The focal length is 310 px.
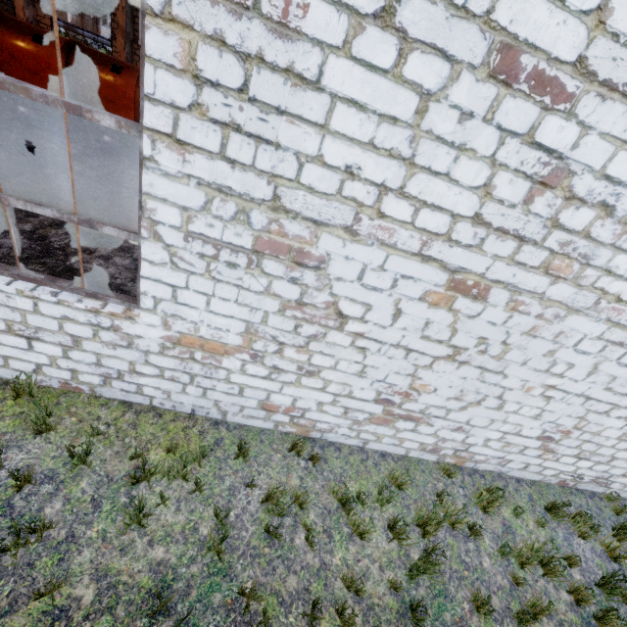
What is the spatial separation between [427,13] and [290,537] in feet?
18.5

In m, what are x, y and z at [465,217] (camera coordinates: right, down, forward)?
(1.53, -0.97, 3.14)

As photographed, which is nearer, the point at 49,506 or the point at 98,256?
the point at 49,506

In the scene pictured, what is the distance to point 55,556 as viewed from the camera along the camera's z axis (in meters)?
3.34

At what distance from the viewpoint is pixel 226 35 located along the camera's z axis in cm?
232

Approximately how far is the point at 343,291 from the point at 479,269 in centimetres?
153

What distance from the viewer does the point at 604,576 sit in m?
5.16

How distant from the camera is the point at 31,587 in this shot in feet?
10.2

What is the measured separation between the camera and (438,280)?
3.59m

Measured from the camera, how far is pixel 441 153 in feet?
9.18

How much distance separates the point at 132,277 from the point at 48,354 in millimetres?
2605

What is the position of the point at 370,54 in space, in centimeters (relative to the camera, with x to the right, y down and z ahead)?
(44, -197, 239)

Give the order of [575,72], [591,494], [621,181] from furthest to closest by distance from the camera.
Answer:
[591,494], [621,181], [575,72]

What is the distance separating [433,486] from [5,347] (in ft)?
22.6

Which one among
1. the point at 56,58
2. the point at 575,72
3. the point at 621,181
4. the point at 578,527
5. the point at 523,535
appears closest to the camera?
the point at 575,72

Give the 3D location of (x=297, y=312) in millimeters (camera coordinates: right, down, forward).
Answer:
(-198, -18, 3850)

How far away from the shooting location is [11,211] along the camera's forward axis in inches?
271

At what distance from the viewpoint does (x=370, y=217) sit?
3.15 metres

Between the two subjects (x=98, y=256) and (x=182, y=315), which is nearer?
(x=182, y=315)

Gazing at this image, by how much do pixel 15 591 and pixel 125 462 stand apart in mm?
1412

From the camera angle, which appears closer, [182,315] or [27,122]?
[182,315]

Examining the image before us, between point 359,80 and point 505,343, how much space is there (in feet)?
11.7

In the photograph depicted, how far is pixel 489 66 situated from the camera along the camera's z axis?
2.43m
